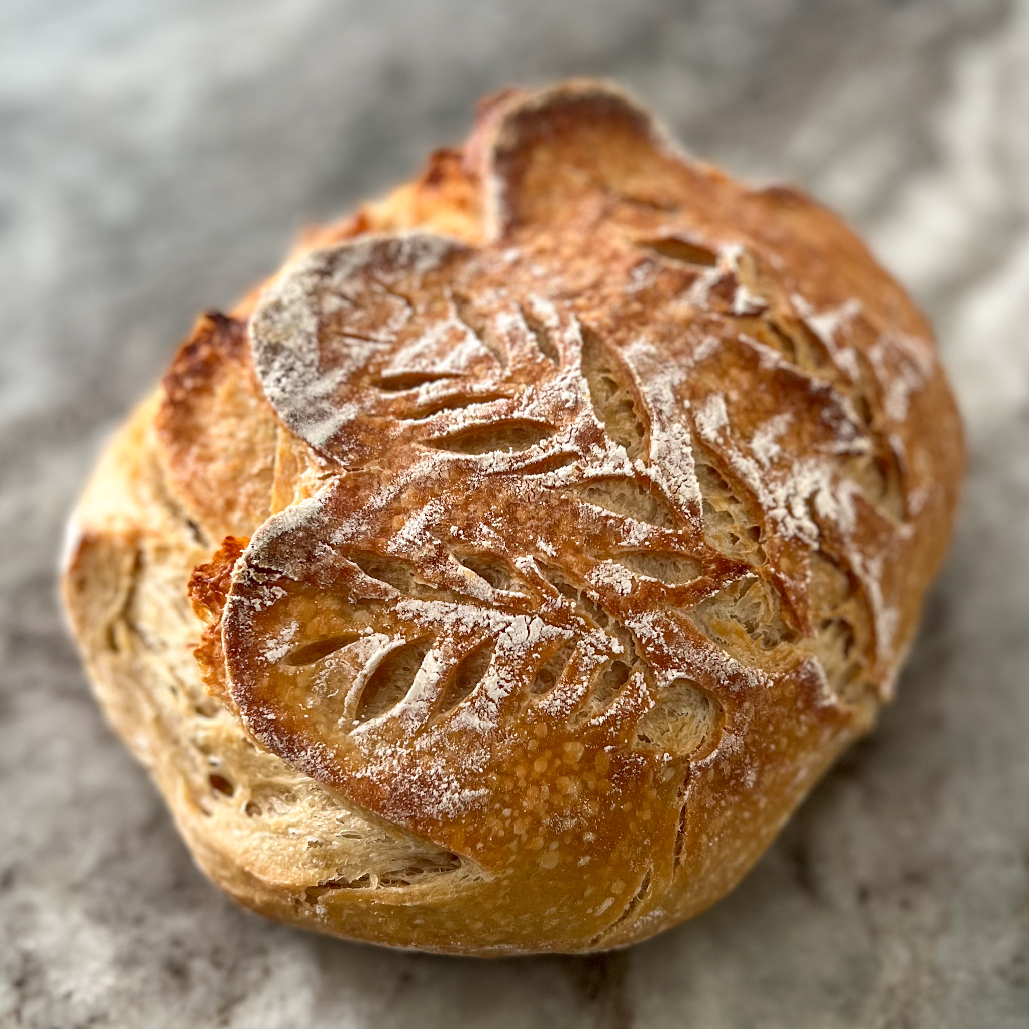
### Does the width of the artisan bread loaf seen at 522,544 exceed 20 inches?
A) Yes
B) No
B

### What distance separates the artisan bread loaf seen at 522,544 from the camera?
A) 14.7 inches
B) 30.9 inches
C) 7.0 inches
A

